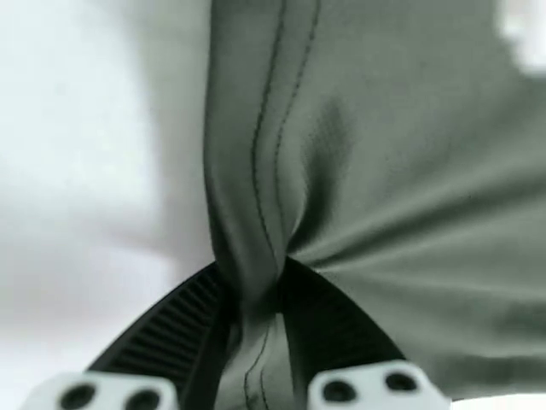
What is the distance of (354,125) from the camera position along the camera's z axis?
120 millimetres

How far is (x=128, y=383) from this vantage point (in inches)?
2.89

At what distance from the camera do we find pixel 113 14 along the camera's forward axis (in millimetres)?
103

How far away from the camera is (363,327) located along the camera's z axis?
0.302 feet

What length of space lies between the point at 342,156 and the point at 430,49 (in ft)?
0.129

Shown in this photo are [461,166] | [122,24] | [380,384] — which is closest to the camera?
[380,384]

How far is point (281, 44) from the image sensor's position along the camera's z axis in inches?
4.27

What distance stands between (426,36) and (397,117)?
0.078 ft

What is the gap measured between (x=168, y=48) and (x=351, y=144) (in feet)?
0.200

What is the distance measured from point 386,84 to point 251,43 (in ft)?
0.138

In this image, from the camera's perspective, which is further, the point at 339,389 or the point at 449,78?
the point at 449,78

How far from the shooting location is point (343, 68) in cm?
11.3

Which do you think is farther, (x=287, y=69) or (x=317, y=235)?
(x=317, y=235)

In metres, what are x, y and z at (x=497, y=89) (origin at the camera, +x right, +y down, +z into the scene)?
(0.069, -0.035, 0.118)

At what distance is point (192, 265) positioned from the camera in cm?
14.9

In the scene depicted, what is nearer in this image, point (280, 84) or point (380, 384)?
point (380, 384)

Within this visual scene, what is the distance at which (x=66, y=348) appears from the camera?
0.168 metres

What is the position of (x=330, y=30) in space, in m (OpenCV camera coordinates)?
(0.016, -0.049, 0.108)

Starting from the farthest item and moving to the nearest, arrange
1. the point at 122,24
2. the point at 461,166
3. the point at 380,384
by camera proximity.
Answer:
the point at 461,166 > the point at 122,24 > the point at 380,384

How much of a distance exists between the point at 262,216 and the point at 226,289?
0.089 feet

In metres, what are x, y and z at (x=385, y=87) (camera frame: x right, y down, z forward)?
(0.034, -0.035, 0.117)

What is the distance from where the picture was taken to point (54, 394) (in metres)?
0.071

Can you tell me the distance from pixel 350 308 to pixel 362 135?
54 mm
